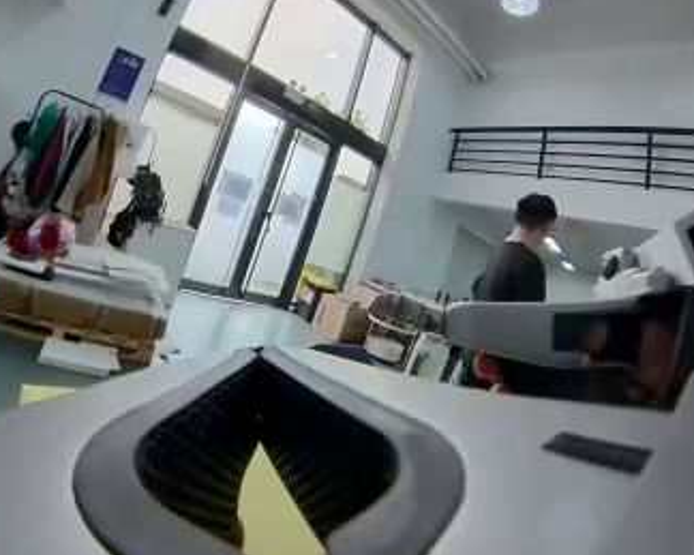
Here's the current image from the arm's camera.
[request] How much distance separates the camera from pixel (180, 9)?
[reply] The depth is 209.9 centimetres.
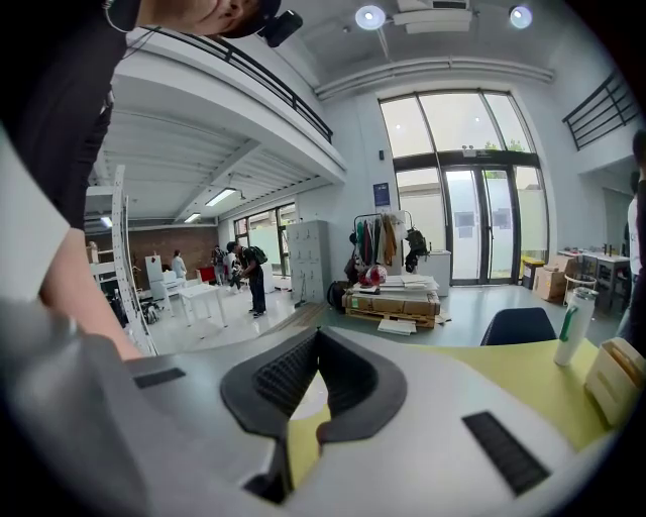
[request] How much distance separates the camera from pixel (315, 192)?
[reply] The depth is 352.0 centimetres.
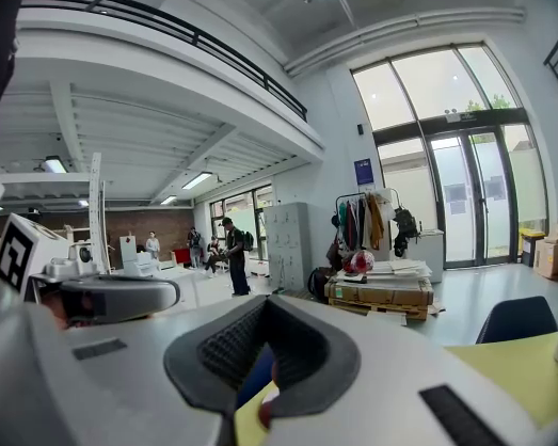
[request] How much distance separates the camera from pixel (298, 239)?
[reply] The depth is 312.7 centimetres.
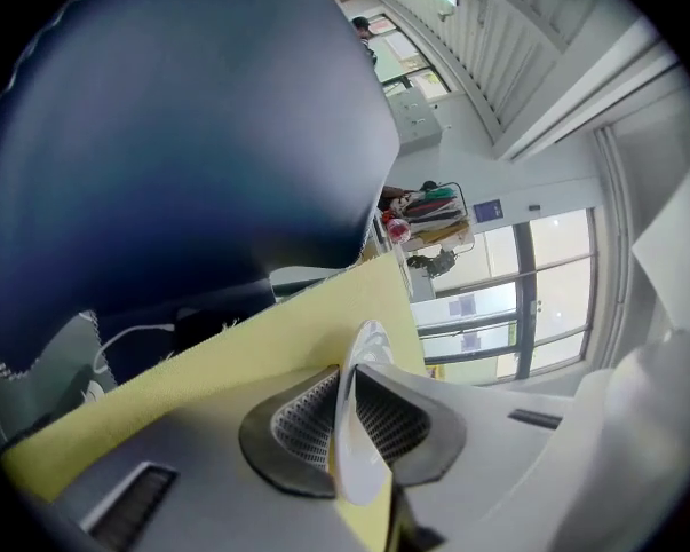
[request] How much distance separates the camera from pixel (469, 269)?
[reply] The depth is 273.8 centimetres.
